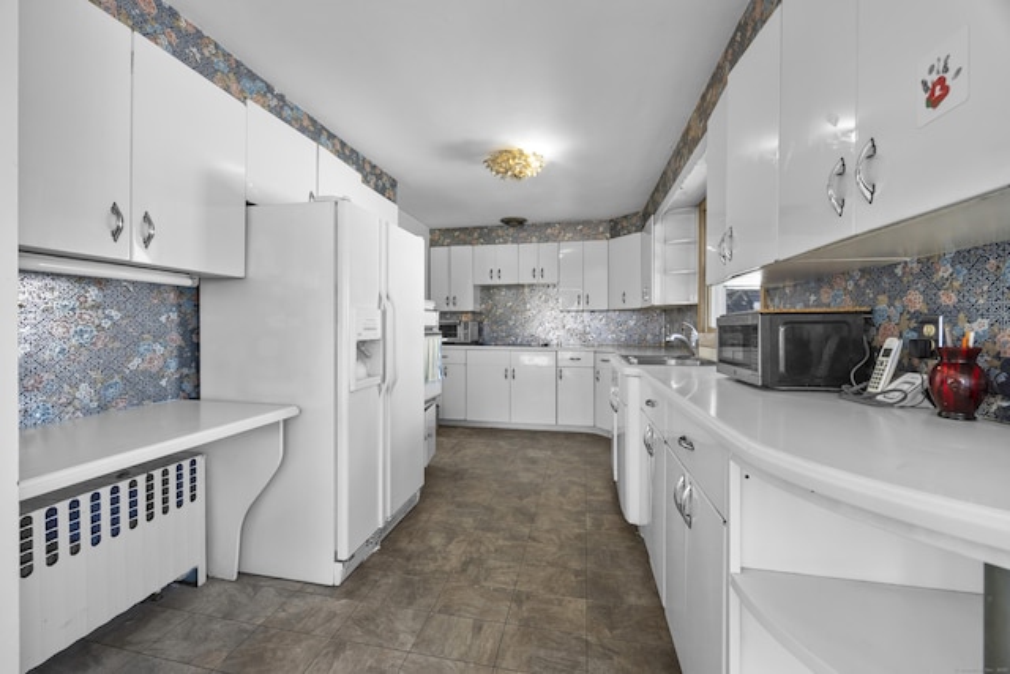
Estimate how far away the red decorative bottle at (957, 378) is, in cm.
91.9
